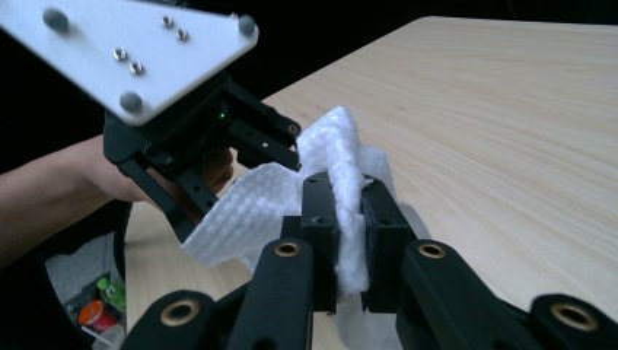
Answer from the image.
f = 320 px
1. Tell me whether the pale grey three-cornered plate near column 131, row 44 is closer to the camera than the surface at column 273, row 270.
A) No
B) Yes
A) No
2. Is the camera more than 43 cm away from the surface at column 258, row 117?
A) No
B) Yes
A) No
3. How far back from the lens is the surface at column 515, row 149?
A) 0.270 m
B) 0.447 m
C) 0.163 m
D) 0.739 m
A) 0.270 m
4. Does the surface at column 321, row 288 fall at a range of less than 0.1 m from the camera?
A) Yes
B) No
A) Yes
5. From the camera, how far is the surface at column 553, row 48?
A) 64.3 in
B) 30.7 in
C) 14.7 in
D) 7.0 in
C) 14.7 in
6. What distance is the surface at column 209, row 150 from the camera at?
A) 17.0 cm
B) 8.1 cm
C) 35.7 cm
A) 17.0 cm
